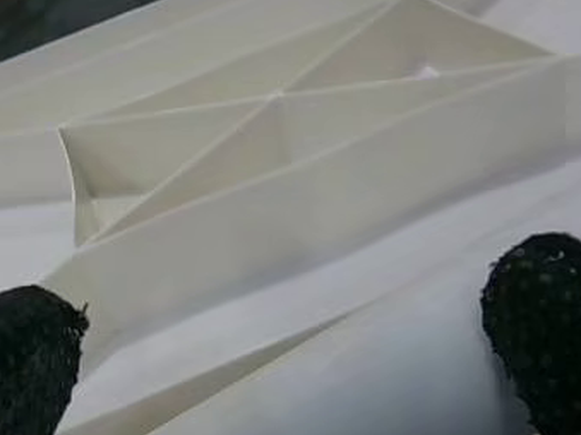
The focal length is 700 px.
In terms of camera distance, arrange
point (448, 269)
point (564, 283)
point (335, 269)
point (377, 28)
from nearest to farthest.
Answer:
point (564, 283), point (448, 269), point (335, 269), point (377, 28)

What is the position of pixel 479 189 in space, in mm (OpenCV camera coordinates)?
(49, -7, 189)

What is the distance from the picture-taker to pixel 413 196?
7.45 inches

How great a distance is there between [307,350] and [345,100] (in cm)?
11.4

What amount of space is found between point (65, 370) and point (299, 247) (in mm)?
101

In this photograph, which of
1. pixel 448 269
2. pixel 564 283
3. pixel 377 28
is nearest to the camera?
pixel 564 283

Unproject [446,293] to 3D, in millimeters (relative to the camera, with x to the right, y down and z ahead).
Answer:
(24, 12, 108)

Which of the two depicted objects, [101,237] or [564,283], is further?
[101,237]

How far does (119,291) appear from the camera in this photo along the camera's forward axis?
188 millimetres

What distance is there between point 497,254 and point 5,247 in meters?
0.191

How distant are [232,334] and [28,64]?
0.225 m

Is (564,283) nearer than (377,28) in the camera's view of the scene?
Yes

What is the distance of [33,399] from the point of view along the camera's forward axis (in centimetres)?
8.2

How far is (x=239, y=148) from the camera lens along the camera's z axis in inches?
8.49

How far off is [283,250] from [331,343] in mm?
76

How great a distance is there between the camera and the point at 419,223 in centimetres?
18.6

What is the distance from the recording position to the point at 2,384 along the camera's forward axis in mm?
75

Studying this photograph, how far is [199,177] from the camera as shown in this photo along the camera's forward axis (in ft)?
0.689

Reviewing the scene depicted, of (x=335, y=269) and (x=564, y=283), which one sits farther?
(x=335, y=269)

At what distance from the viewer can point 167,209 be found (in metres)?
0.203

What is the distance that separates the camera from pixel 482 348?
10.5cm

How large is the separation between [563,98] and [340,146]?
0.059m

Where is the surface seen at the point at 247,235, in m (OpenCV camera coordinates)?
(-0.012, 0.005, 0.188)
